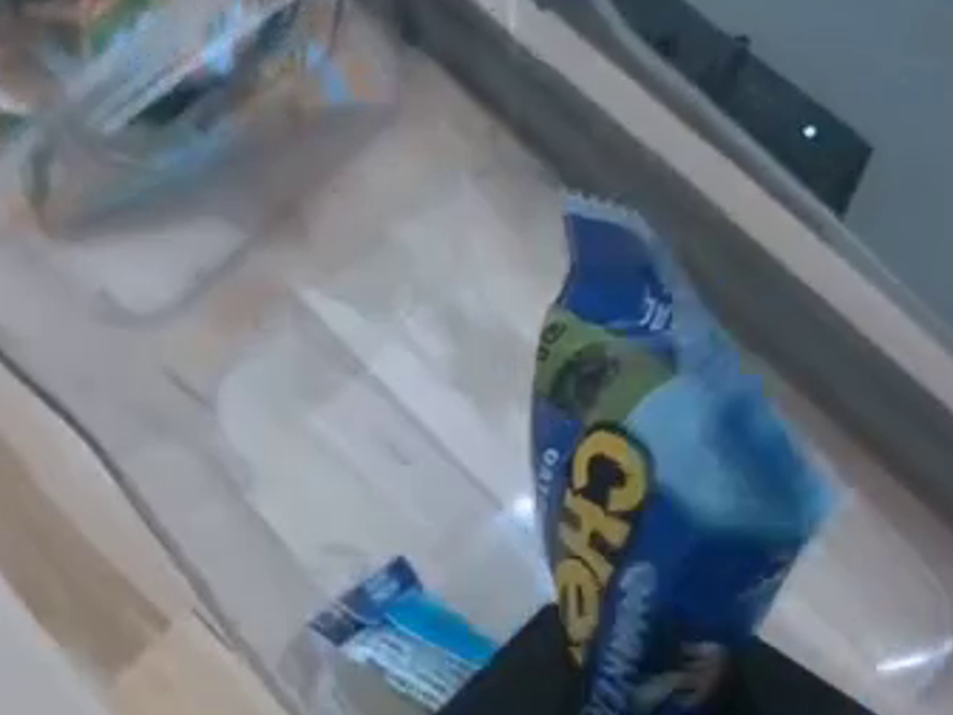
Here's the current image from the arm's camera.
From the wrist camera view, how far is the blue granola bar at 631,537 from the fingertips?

3.2 centimeters

